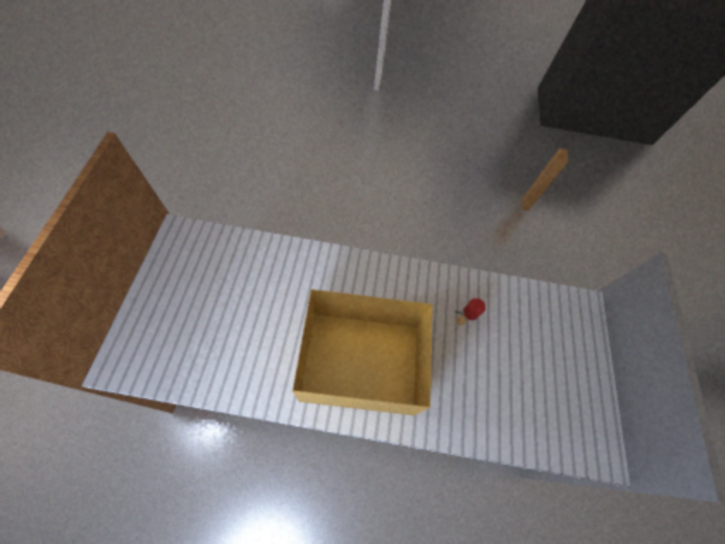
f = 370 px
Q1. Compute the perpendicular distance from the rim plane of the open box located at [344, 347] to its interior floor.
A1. 189 millimetres

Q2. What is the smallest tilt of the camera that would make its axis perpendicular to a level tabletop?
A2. 27°

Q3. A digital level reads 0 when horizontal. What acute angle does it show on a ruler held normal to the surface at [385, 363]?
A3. 90°

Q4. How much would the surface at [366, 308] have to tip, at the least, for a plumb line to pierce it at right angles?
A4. 90°

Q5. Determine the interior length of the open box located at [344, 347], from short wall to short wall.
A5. 313 millimetres

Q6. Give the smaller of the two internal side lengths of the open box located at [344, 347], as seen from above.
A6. 251 millimetres

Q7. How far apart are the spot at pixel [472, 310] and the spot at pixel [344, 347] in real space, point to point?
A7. 393 millimetres

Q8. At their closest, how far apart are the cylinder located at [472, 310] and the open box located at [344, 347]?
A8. 154 millimetres

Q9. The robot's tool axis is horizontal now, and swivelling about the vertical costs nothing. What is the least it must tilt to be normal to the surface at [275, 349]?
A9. 90°

